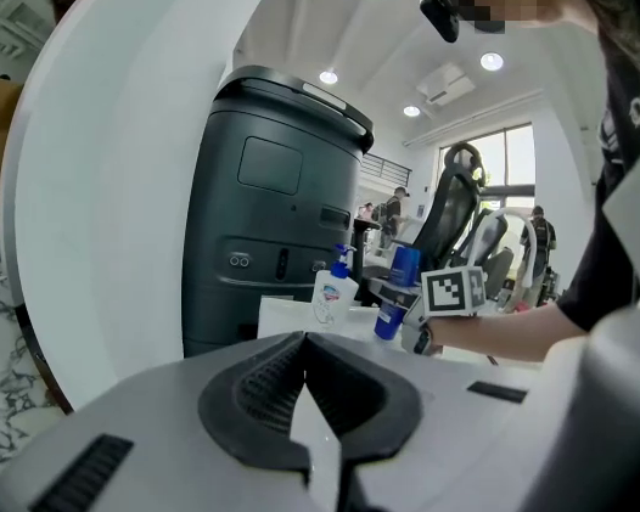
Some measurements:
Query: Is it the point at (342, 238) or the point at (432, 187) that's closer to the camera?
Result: Between the point at (342, 238) and the point at (432, 187), the one closer to the camera is the point at (342, 238).
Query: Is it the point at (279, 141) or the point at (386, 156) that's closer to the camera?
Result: Between the point at (279, 141) and the point at (386, 156), the one closer to the camera is the point at (279, 141).
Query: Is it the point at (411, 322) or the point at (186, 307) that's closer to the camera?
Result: Between the point at (411, 322) and the point at (186, 307), the one closer to the camera is the point at (411, 322).
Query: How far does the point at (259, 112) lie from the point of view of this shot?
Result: From the viewpoint of this photo, the point at (259, 112) is 36.9 centimetres away.
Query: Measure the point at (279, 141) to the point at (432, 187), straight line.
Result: As the crow flies, the point at (279, 141) to the point at (432, 187) is 665.7 centimetres.
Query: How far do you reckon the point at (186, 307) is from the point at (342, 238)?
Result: From the point at (186, 307) to the point at (342, 238) it is 51.7 centimetres.
